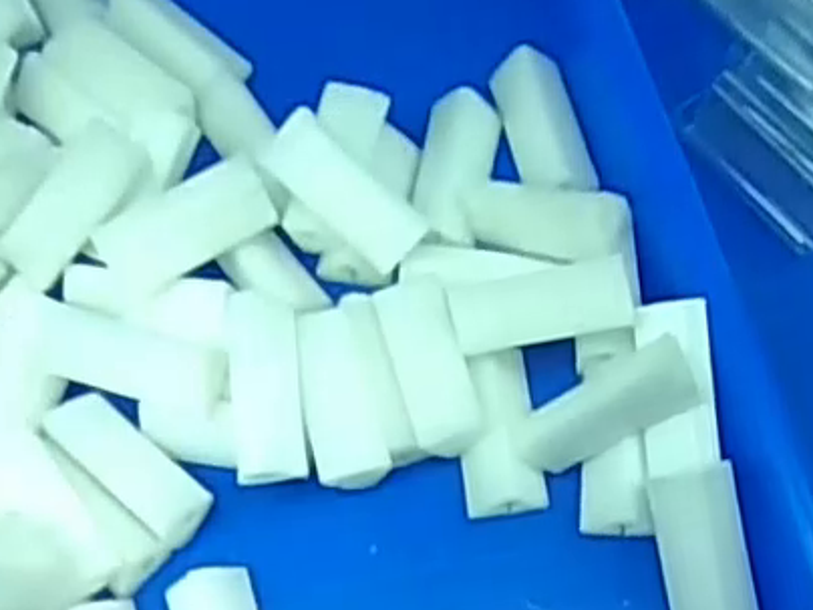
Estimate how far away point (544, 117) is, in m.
0.335
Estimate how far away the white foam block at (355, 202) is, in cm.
31.1
